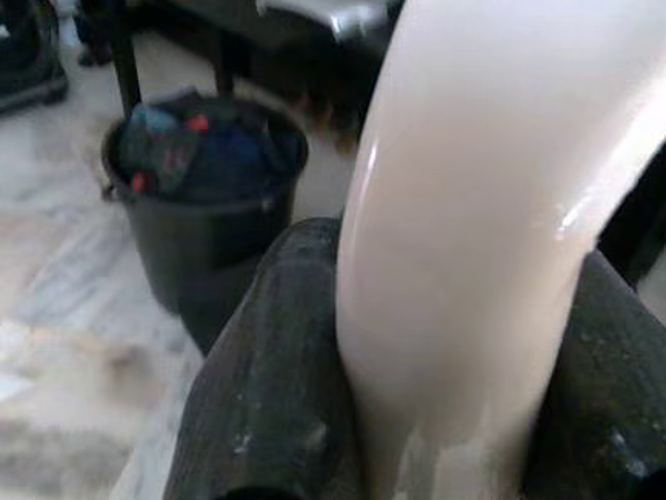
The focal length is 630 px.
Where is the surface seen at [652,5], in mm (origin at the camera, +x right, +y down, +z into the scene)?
(43, -33, 84)

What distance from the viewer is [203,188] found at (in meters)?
0.83

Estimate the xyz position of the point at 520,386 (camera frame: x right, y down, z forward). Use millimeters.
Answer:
(19, 14, 62)

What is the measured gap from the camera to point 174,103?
3.033 ft

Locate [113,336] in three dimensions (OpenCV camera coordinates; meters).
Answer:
(-0.339, 0.133, 0.962)

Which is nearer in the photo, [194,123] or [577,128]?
[577,128]

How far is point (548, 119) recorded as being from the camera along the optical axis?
3.52 inches

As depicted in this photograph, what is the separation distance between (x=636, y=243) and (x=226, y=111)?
62.4 centimetres

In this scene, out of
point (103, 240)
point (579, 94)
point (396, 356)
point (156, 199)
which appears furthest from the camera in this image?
point (103, 240)

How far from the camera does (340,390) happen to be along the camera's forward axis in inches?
2.42

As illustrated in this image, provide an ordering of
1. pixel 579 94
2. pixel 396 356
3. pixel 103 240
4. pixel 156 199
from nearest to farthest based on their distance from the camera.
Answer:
pixel 396 356 < pixel 579 94 < pixel 156 199 < pixel 103 240

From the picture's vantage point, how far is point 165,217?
812mm

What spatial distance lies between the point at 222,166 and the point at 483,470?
812 mm

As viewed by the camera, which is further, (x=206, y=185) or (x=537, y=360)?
(x=206, y=185)

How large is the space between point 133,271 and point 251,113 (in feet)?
1.16

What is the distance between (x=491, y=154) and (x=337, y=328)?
4.2 cm

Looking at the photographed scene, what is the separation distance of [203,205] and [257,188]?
79mm

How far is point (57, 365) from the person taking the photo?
92.0cm

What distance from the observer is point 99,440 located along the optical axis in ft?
2.78

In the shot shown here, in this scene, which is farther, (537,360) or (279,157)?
(279,157)

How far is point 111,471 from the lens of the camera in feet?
2.69

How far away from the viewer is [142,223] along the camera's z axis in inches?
33.61

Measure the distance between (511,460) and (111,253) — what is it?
1.09 m
